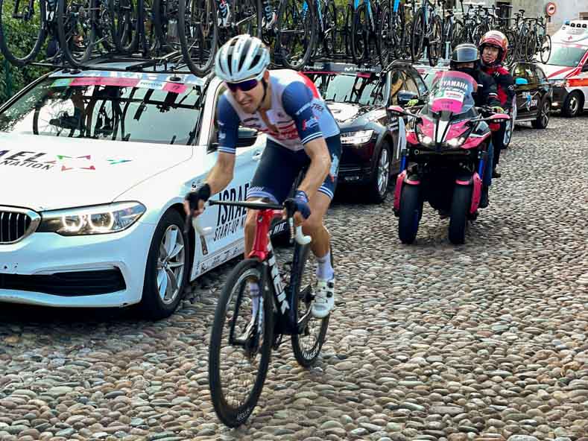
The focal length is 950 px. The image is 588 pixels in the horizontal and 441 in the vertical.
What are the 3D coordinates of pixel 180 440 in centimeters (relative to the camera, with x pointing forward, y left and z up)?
(440, 52, -102)

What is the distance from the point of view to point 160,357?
18.3 feet

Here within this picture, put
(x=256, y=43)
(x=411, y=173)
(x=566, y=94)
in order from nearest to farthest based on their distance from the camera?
(x=256, y=43), (x=411, y=173), (x=566, y=94)

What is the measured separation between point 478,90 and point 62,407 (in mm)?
6115

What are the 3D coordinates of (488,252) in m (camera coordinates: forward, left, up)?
(8.59, -1.75, -0.29)

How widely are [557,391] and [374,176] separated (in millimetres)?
5982

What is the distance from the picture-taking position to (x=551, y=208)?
10.9 metres

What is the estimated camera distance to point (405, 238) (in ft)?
29.1

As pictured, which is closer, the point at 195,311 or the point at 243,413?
the point at 243,413

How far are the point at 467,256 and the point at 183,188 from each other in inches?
126

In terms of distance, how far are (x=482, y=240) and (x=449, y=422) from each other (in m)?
4.61

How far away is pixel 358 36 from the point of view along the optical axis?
13.4 metres

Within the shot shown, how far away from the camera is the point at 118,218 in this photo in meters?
5.70

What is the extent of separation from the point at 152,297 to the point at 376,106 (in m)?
6.24

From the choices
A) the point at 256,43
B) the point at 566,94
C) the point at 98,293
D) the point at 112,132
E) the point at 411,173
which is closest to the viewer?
the point at 256,43

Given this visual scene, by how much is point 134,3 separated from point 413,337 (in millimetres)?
5065

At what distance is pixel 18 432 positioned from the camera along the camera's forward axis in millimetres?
4461

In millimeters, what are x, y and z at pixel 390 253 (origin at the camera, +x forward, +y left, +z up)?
(8531, -860, -297)

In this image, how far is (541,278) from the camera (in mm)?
7629

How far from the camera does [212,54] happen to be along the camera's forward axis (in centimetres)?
880

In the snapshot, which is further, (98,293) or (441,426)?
(98,293)

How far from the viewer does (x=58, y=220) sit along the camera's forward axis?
18.3 feet
